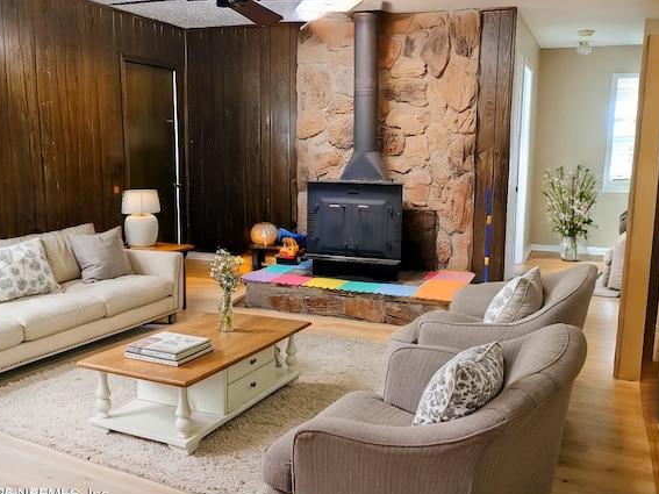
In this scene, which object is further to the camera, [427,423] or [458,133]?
[458,133]

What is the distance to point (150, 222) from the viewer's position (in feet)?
18.3

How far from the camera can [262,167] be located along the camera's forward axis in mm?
6781

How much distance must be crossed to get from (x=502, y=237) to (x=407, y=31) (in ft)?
6.84

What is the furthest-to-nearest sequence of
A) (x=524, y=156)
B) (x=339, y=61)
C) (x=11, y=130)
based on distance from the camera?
(x=524, y=156)
(x=339, y=61)
(x=11, y=130)

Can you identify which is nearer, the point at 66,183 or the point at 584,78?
the point at 66,183

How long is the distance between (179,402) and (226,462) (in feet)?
1.10

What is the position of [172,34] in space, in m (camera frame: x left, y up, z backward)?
(1.66, 2.25, -6.67)

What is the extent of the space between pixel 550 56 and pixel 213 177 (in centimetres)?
450

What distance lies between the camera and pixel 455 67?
18.6 ft

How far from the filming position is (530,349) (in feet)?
6.99

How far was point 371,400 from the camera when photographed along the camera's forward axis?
2511 mm

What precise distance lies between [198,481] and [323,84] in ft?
14.3

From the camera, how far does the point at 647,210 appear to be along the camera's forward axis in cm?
360

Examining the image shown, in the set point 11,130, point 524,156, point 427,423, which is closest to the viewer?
point 427,423

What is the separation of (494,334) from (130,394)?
2.05 metres

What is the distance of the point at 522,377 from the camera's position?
187 centimetres

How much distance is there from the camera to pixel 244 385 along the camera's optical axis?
3.27 metres

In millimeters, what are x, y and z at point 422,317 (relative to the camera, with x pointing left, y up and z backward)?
(-493, -376, -3351)

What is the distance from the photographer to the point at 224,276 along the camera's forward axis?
11.1 feet

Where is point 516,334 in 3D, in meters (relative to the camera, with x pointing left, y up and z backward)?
(-0.79, -0.37, -2.66)

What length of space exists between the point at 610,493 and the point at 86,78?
513 centimetres
